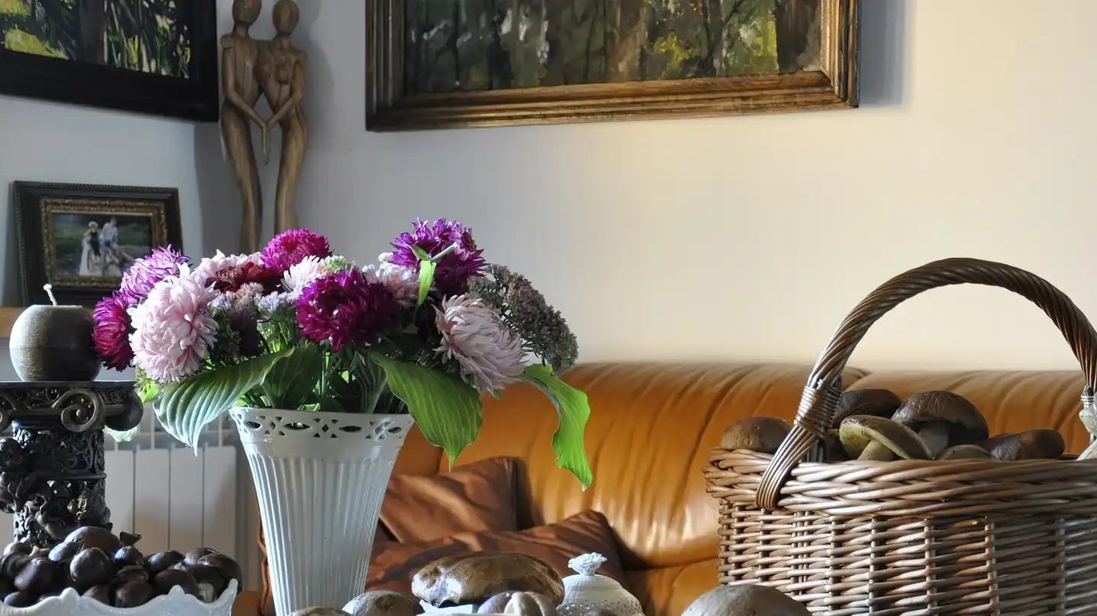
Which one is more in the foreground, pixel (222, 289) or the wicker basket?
wicker basket
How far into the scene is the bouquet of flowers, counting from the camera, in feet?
7.0
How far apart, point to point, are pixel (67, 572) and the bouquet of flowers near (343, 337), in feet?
1.1
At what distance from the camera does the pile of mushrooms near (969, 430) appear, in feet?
6.9
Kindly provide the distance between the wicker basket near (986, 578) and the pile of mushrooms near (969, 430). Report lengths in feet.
0.9
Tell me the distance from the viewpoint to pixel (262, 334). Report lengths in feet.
7.2
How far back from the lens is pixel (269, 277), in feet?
7.5
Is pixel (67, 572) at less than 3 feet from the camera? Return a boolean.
false
